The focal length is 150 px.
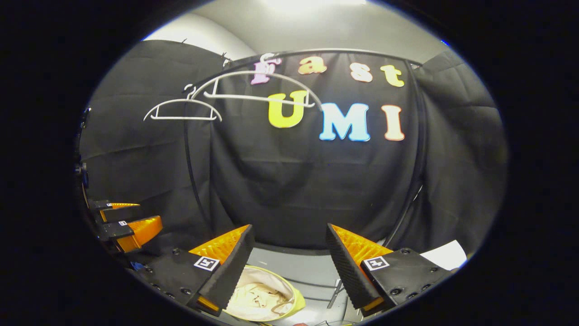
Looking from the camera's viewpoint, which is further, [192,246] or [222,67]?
[222,67]

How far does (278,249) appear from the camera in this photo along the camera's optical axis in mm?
1041

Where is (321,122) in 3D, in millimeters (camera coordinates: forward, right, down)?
(912, 207, -337)

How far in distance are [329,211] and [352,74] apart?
1.155 metres

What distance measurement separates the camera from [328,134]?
35.83 inches

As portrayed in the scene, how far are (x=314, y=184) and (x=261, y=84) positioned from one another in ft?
3.182

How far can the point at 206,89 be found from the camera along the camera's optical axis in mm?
903

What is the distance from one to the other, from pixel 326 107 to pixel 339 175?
53.3 centimetres

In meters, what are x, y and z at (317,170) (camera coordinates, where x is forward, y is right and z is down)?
(0.921, 0.177, 0.030)

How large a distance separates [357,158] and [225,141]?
94.9 cm

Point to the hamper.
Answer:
(296, 297)

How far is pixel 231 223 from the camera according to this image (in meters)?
1.065

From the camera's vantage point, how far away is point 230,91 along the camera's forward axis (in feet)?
3.350

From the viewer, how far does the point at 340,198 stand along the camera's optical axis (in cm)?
89.9

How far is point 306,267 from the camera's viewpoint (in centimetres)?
84.1

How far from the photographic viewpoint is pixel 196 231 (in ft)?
2.627
